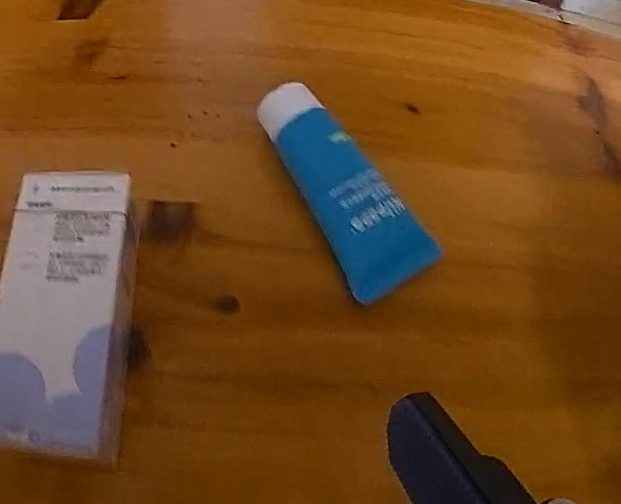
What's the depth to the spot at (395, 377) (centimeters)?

17.6 centimeters.

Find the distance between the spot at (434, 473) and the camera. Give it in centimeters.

9.3 centimeters.

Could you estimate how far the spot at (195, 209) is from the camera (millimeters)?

193 millimeters.

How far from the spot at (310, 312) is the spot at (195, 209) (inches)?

2.2 inches.

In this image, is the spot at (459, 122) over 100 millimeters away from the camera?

Yes.

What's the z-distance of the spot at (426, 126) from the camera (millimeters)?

228 millimeters.

